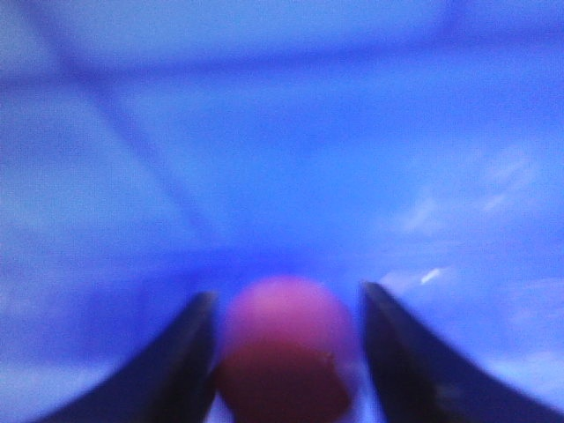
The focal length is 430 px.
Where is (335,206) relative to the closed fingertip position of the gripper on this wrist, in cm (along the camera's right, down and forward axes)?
(1.8, -3.0, 4.6)

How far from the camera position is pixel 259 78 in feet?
0.348

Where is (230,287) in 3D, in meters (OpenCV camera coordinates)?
(-0.022, 0.039, 0.195)

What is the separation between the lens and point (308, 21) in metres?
0.093

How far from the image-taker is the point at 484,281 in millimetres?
184

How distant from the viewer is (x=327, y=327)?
0.388ft

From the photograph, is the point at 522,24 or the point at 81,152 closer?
the point at 522,24

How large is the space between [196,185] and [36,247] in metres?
0.088

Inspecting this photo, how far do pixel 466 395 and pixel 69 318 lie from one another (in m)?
0.179

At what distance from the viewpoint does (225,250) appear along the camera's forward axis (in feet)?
0.637

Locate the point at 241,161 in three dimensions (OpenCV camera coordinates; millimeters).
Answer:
(-12, -13, 137)

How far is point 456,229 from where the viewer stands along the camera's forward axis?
178 millimetres

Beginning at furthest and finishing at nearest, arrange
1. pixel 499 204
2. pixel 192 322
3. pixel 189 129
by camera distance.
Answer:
1. pixel 499 204
2. pixel 189 129
3. pixel 192 322

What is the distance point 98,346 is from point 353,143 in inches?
5.57

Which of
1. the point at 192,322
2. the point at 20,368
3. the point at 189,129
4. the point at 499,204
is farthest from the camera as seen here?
the point at 20,368

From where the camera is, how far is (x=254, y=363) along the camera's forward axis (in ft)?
0.340

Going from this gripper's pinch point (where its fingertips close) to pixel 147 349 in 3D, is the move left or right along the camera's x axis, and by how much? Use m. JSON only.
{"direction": "left", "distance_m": 0.028}

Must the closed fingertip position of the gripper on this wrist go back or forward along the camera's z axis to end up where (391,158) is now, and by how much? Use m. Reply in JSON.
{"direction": "forward", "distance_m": 0.020}

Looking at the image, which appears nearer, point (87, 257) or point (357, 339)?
point (357, 339)

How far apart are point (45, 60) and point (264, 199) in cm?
8.1

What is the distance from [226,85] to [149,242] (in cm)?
9.9

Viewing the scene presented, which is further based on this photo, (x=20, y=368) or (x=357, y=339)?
(x=20, y=368)

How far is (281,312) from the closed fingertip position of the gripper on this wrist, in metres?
0.005

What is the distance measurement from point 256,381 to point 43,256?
135mm

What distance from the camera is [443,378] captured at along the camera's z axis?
72mm

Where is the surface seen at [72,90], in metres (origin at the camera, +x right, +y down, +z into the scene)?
(-0.052, -0.028, 0.110)

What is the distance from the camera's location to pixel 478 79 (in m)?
0.109
